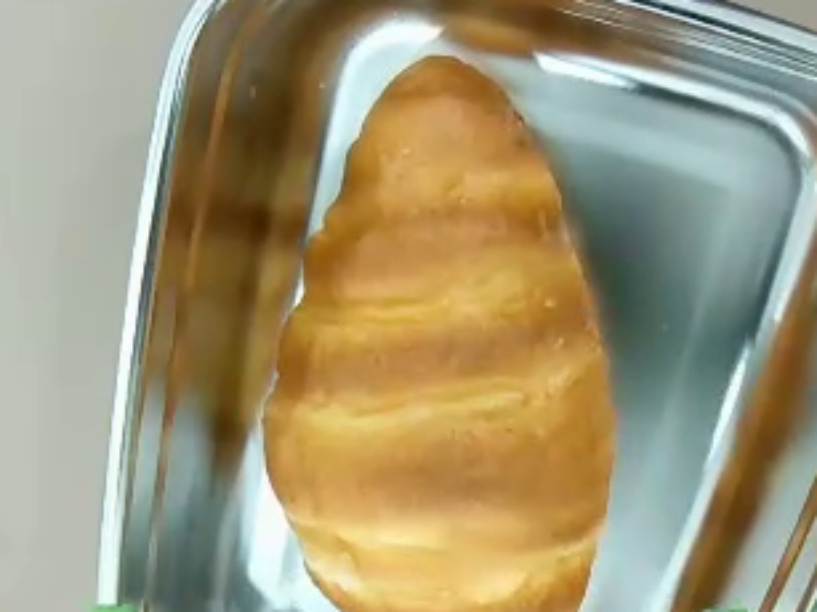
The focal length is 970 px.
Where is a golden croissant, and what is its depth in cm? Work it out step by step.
Position in the image: (443, 381)
Endpoints: (277, 357), (612, 433)
Size in the image = √((612 - 277)² + (433 - 357)²) = 344 px
Actual size ≈ 6.4 cm
Depth = focal length · actual size / size in the image = 970 · 6.4 / 344 = 18.0 cm
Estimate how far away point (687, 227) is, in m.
0.187
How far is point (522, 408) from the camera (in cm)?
17.0
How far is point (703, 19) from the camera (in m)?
0.131
